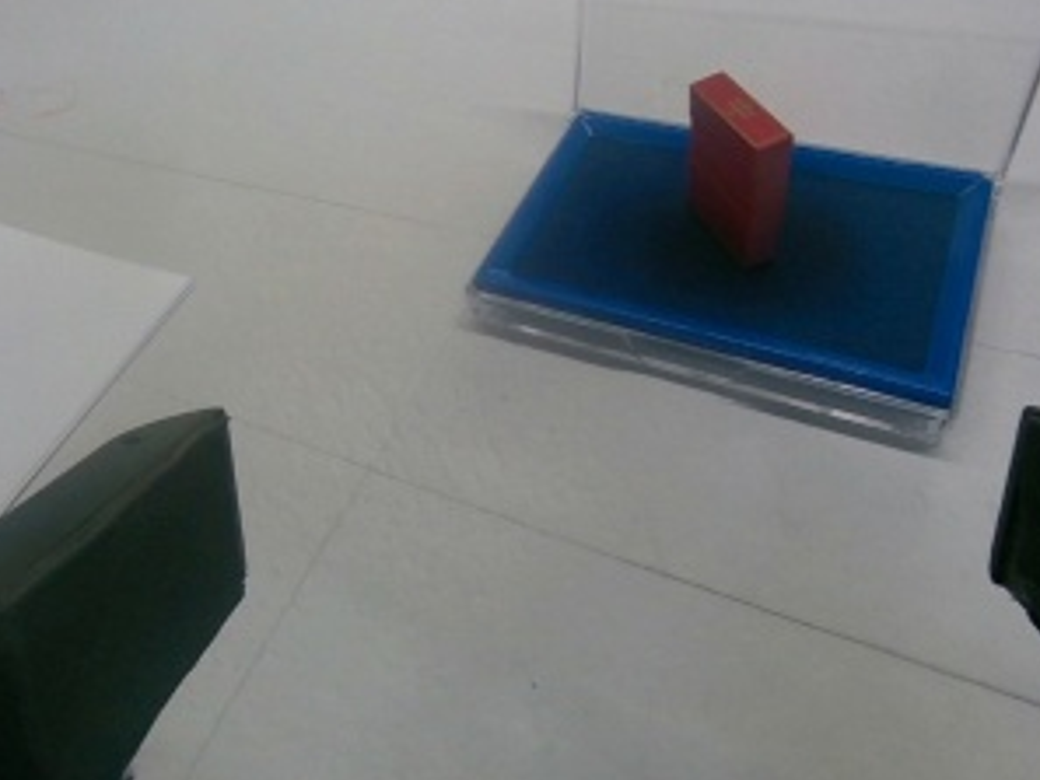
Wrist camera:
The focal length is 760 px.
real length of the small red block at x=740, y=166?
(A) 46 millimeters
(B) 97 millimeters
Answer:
(A)
